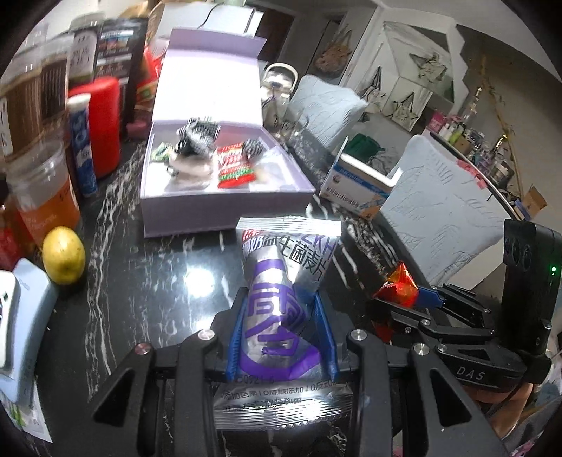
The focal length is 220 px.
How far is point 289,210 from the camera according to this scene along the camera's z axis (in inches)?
11.64

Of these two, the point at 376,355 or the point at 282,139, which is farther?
the point at 282,139

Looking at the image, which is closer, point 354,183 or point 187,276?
point 187,276

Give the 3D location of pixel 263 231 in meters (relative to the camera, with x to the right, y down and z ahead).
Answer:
(-0.009, -0.003, 0.118)

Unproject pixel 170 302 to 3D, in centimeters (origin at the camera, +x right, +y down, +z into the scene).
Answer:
(-10.6, 6.3, 18.3)

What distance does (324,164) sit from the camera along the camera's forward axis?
0.52 meters

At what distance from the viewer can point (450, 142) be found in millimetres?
1168

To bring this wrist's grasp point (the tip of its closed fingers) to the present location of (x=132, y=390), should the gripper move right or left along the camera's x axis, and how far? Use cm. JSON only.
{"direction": "left", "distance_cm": 4.7}

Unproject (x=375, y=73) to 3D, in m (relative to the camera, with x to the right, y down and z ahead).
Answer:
(0.943, -1.615, 1.517)

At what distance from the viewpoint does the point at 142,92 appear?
0.936 feet

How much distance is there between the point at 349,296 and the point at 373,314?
0.398 feet

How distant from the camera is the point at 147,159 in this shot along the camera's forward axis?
23.3 cm

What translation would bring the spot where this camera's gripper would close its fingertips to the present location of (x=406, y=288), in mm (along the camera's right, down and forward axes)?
(104, 6, 21)

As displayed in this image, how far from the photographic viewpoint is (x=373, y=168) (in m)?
1.91

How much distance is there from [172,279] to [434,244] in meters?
0.65

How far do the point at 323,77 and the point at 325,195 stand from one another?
2.35 meters

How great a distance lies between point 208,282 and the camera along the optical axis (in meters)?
0.21

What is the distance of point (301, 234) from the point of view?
4.59 inches

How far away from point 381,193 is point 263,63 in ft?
2.07

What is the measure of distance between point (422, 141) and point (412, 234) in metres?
0.33

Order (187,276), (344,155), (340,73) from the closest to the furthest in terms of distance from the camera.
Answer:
(187,276) → (344,155) → (340,73)

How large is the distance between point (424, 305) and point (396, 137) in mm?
2367

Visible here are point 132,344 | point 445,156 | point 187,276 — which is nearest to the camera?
point 132,344

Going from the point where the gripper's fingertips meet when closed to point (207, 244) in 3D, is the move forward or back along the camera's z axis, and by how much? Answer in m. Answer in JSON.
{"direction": "forward", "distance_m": 0.114}

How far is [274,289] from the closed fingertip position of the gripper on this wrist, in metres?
0.04

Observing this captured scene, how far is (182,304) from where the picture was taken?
186 mm

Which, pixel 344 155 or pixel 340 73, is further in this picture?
pixel 340 73
